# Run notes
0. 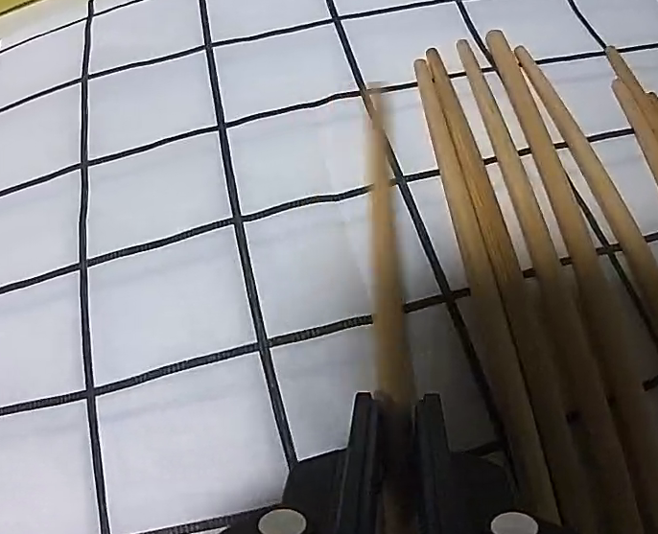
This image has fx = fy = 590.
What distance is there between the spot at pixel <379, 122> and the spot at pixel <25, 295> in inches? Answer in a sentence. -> It comes to 4.6 inches.
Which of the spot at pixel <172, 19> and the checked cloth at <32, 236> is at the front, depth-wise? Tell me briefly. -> The checked cloth at <32, 236>, I think.
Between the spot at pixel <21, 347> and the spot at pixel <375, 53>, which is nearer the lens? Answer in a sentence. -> The spot at pixel <21, 347> is closer.
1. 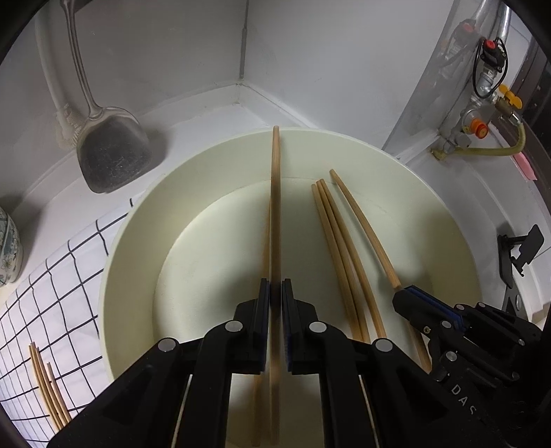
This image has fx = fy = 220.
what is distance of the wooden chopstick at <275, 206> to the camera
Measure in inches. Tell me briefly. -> About 6.5 inches.
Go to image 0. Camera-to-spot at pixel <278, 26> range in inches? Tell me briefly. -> About 7.9 inches from the camera.
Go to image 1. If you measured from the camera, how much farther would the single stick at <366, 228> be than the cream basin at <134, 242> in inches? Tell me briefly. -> By about 2.5 inches.
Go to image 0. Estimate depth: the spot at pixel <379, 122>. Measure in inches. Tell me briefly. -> Close to 6.9 inches.
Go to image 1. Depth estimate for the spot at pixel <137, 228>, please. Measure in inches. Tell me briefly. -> Looks like 4.7 inches.
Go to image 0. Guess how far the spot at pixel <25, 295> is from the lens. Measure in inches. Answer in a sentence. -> I'd say 6.1 inches.
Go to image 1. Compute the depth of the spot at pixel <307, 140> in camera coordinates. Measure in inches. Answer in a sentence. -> The camera is 7.2 inches from the spot at pixel <307, 140>.
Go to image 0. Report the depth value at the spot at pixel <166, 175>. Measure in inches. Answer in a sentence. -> I'd say 6.8 inches.
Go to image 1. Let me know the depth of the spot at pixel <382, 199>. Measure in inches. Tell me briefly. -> About 8.2 inches.
